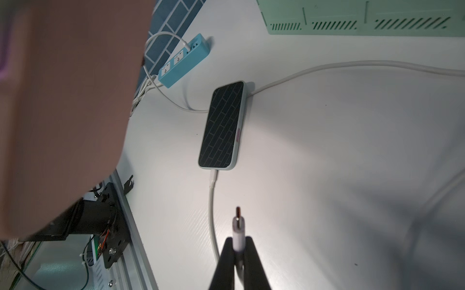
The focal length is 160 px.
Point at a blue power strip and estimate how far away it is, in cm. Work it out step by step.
Position in the image: (186, 59)
Opposite edges: (160, 82), (206, 41)
Span in pixels = √((206 - 160)² + (82 - 41)²) = 62 px
True span ≈ 15.9 cm
Distance = focal length × true span / span in pixels = 160 × 15.9 / 62 = 41.0 cm
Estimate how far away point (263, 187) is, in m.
0.212
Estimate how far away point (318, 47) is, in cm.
24.5
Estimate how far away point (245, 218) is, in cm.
21.1
